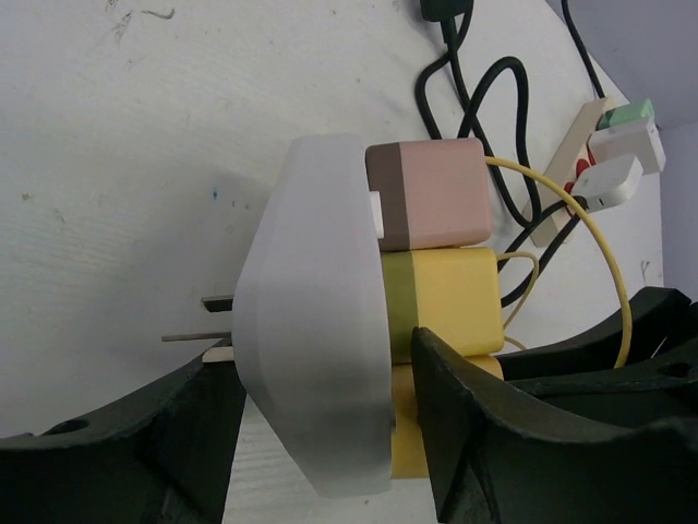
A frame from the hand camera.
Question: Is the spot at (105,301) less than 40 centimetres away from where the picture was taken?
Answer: Yes

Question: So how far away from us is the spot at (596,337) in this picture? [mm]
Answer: 180 millimetres

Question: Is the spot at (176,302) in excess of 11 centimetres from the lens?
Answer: Yes

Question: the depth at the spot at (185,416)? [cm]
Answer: 9.0 centimetres

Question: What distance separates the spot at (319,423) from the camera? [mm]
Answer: 114 millimetres

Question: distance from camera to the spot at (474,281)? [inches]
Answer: 6.1 inches

